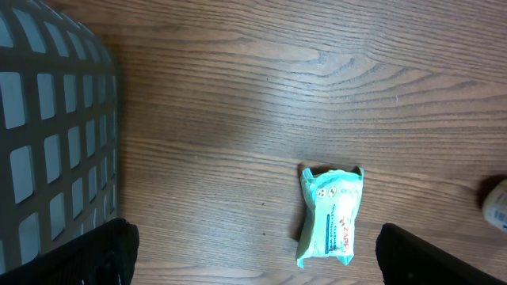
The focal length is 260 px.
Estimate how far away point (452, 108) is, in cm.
29.4
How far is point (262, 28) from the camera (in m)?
0.26
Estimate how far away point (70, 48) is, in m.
0.17
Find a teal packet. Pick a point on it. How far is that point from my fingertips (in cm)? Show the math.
Where the fingertips would meet: at (252, 234), depth ≈ 9.5 cm
Teal packet: at (332, 214), depth ≈ 29.4 cm
Ahead = object depth - fingertip depth = 29.4 - 9.5 = 19.9 cm
Right of the fingertips ≈ 9.0 cm
Down from the fingertips ≈ 4.8 cm
Total distance = √(ahead² + right² + down²) = √(19.9² + 9.0² + 4.8²) = 22.4 cm
